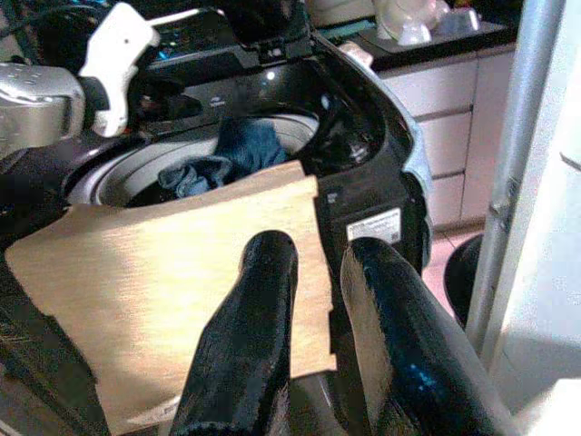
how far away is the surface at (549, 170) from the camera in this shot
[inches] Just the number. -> 11.6
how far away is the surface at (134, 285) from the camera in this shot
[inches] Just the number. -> 15.6
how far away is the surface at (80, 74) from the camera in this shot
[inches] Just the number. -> 13.1
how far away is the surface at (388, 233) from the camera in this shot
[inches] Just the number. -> 16.1
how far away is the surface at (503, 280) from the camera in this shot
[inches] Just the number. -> 14.9
